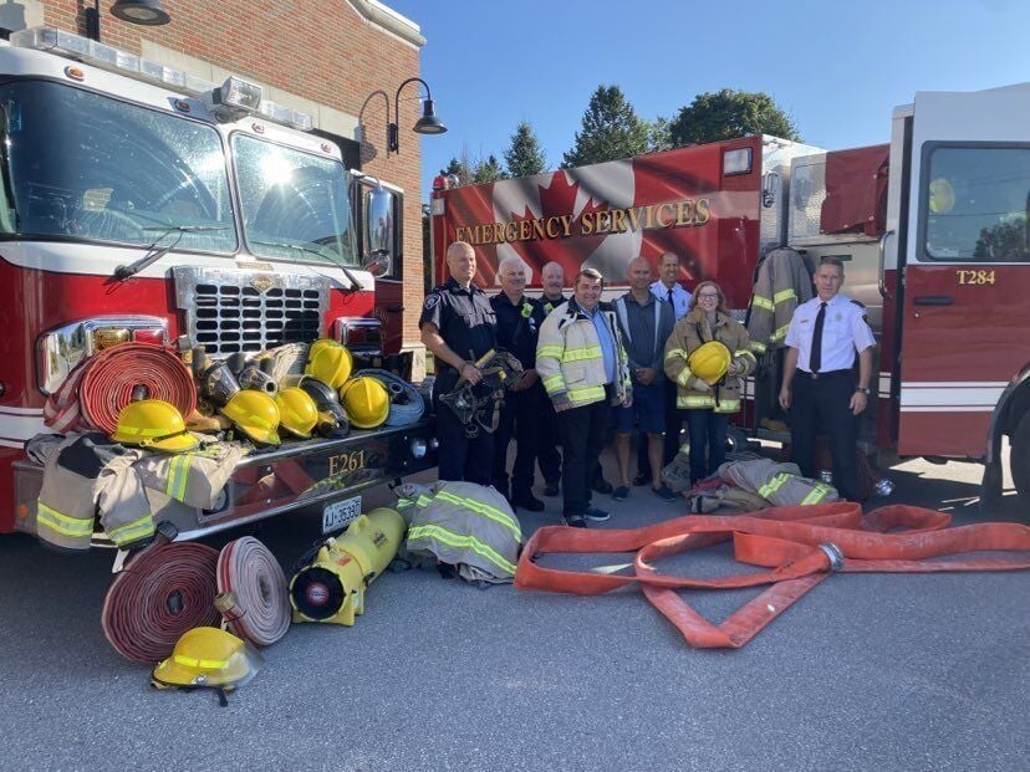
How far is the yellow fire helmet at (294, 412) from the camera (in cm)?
387.5
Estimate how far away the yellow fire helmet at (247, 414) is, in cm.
364.5
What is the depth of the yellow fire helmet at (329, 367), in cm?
439.1
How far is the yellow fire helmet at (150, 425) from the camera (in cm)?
322.9
